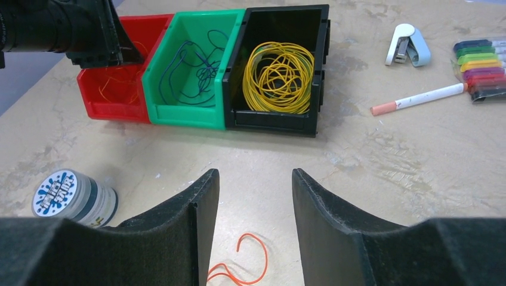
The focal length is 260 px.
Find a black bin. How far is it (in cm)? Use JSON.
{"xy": [294, 24], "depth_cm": 37.9}
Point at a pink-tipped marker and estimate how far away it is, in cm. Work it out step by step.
Pixel: (457, 89)
Edge pixels: (371, 111), (467, 86)
Apparent span = √((467 − 371)² + (111 − 86)²) = 99 px
Actual span ≈ 12.5 cm
Distance from the camera = focal length × actual span ÷ apparent span = 260 × 12.5 ÷ 99 = 32.8 cm
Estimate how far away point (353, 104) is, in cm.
36.2
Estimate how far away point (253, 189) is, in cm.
33.5
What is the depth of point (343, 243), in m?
0.061
